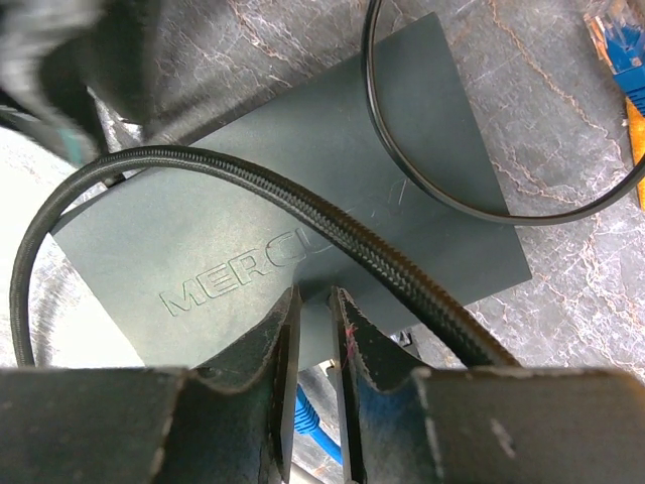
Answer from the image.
Should the hand be moved left or right to match up with the switch at pixel (252, 233)? For the switch at pixel (252, 233), it's left.
Should the hand be moved left or right to match up with the loose blue plug at pixel (618, 40)? For the loose blue plug at pixel (618, 40), it's right.
How far from the camera would you say the switch at pixel (252, 233) is? [metres] 0.147 m or so.
Range to the loose blue plug at pixel (618, 40)? [metres] Maybe 0.141 m.
